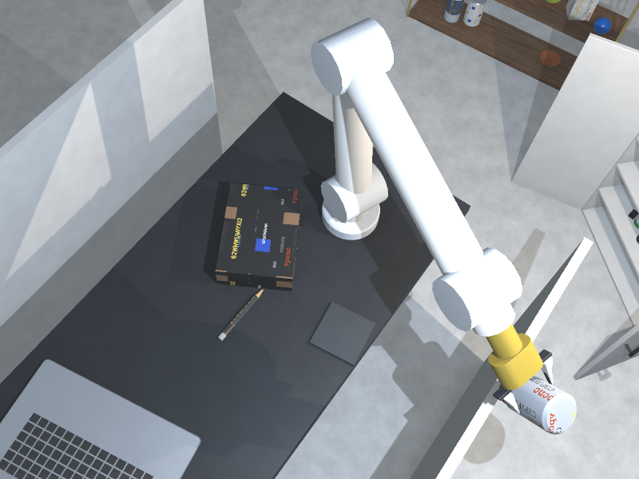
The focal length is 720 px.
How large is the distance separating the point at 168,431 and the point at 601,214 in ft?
5.777

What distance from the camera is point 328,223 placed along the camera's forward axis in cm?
155.9

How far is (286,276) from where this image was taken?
57.41 inches

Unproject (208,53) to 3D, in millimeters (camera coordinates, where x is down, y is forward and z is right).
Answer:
(-481, 1851, -287)

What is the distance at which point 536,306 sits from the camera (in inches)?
61.16

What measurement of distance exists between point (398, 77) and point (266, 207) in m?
1.397

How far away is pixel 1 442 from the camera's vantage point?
1330mm

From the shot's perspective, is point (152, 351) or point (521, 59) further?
point (521, 59)

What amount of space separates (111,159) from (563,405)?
1166mm

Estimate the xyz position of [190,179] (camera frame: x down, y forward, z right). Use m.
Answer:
(-0.183, 2.174, -0.391)

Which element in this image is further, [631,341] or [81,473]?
[631,341]

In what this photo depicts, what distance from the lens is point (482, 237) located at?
95.95 inches

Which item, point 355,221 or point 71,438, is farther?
point 355,221

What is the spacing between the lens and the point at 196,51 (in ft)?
5.908

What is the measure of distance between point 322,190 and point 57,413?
2.244ft

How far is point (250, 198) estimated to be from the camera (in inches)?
60.61

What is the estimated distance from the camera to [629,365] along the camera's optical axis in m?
2.250
